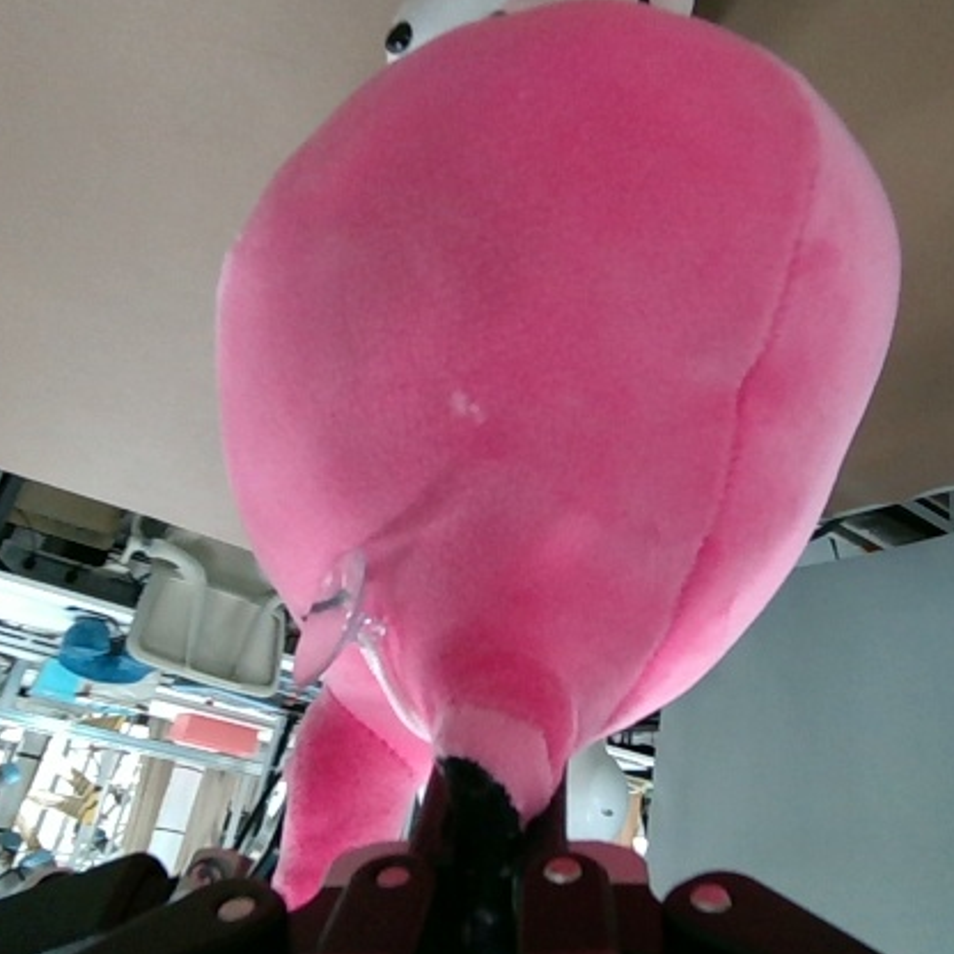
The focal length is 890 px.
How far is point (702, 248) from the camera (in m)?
0.153
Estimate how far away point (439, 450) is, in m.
0.148
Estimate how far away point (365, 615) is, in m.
0.151
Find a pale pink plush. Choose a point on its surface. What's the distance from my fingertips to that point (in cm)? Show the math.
Where the fingertips would meet: at (499, 799), depth ≈ 16.4 cm
Pale pink plush: at (560, 301), depth ≈ 14.8 cm
Forward = object depth - fingertip depth = 14.8 - 16.4 = -1.6 cm
Right of the fingertips ≈ 1.1 cm
Down from the fingertips ≈ -8.9 cm
Straight-line distance = √(forward² + right² + down²) = √((-1.6)² + 1.1² + (-8.9)²) = 9.1 cm
